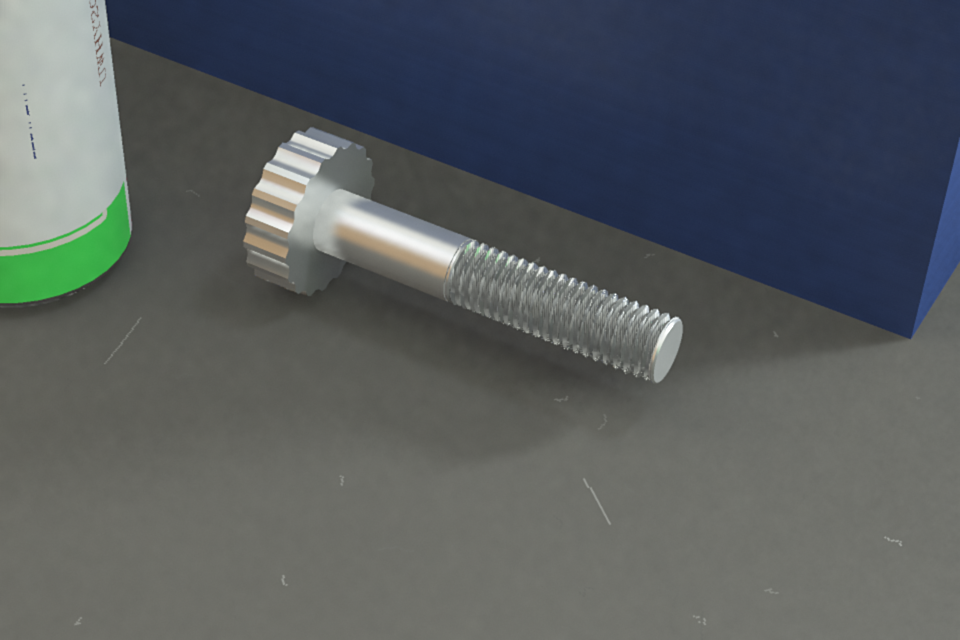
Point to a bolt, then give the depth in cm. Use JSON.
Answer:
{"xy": [342, 223], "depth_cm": 43.4}

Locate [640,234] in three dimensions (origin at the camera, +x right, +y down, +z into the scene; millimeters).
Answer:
(41, -22, 472)

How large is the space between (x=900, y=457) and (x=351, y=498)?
122 mm

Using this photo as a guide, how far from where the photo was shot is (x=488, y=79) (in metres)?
0.469

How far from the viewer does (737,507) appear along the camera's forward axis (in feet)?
1.324

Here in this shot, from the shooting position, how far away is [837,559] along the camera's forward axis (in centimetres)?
39.3

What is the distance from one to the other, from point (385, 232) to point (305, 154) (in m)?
0.026

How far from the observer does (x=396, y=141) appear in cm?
49.8

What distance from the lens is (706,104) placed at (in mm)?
438

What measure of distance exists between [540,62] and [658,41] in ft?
0.114

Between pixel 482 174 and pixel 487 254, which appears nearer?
pixel 487 254

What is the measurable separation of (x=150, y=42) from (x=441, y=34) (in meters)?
0.102

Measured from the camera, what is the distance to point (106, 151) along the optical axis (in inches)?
17.03

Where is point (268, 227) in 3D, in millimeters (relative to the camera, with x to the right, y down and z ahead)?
(-49, -21, 429)

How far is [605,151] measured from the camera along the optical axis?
1.517ft

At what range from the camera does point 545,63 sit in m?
0.456

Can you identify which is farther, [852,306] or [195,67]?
[195,67]

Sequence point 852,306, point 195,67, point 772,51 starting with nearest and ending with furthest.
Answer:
1. point 772,51
2. point 852,306
3. point 195,67
